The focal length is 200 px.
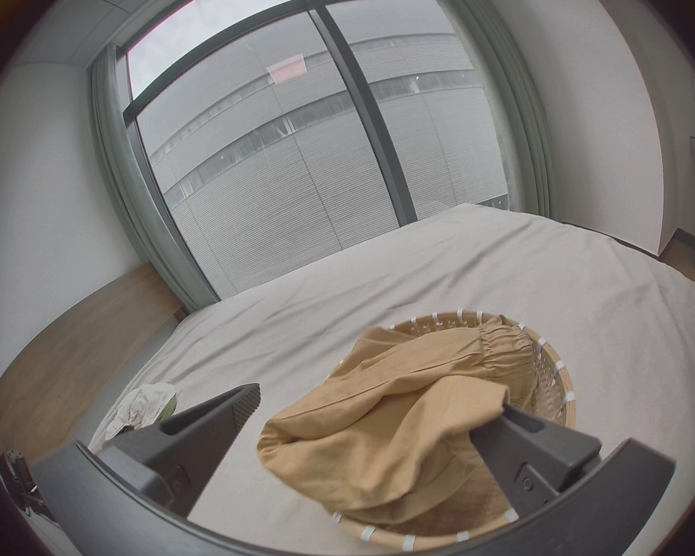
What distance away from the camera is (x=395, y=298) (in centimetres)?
47.6

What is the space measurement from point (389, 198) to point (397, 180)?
152mm

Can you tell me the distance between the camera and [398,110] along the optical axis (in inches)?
33.83

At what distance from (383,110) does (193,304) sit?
5.392 feet

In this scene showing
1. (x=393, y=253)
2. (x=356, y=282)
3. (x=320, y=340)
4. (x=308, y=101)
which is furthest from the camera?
(x=308, y=101)

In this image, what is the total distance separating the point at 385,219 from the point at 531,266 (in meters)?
0.892

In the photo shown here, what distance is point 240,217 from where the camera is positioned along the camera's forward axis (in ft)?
3.663

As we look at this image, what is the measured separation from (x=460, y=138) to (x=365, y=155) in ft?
1.821

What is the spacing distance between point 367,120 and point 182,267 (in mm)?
1402

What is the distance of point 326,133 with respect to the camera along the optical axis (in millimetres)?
993

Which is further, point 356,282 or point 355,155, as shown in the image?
point 355,155

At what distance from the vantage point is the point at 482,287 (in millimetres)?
382

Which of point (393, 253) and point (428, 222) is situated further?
point (428, 222)

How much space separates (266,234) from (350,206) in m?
0.526

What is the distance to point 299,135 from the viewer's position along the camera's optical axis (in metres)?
0.984

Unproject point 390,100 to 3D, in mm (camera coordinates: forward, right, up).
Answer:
(840, 222, 929)

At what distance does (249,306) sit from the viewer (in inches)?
33.59

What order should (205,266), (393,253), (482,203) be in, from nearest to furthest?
(393,253) → (482,203) → (205,266)

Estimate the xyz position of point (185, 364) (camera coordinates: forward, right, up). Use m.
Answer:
(0.580, -0.595, -0.310)

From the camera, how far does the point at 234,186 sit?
3.453 feet

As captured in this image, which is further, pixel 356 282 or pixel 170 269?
pixel 170 269

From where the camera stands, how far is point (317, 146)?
1016 mm

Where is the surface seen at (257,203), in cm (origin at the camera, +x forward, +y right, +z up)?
(109.6, -53.3, 44.3)
